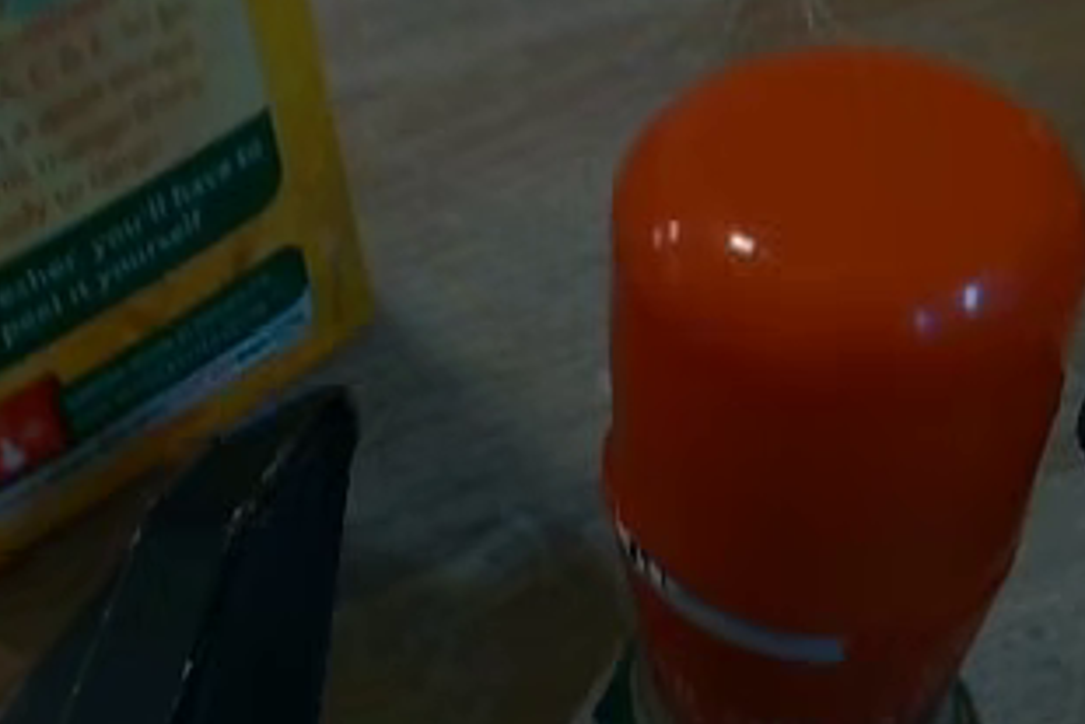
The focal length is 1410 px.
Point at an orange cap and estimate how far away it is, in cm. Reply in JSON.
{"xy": [845, 452], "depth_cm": 7.5}
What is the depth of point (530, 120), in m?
0.23
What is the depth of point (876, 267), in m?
0.07
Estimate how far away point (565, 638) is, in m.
0.16
